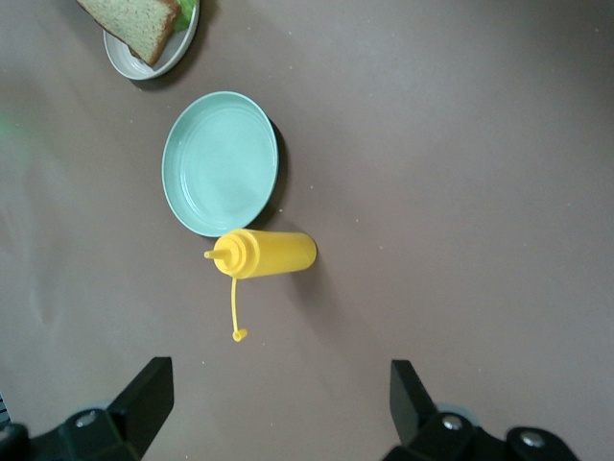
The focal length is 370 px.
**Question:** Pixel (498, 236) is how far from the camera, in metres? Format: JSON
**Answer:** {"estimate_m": 0.382}

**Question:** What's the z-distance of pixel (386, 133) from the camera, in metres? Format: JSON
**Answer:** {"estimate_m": 0.434}

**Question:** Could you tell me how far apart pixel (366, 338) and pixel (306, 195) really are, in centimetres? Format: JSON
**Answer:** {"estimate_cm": 19.1}

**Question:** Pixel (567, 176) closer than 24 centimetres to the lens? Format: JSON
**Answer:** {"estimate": false}

